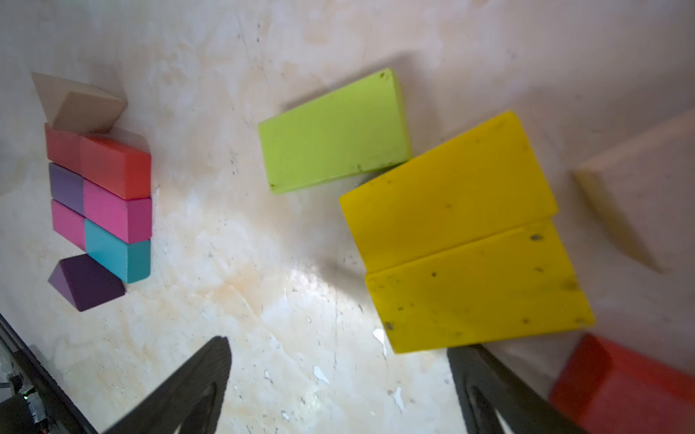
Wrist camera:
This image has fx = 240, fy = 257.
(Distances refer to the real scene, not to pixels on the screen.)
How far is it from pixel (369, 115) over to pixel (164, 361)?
23.7 centimetres
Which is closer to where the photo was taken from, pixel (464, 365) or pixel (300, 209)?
pixel (464, 365)
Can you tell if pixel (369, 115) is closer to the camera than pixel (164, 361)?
yes
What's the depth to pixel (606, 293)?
7.6 centimetres
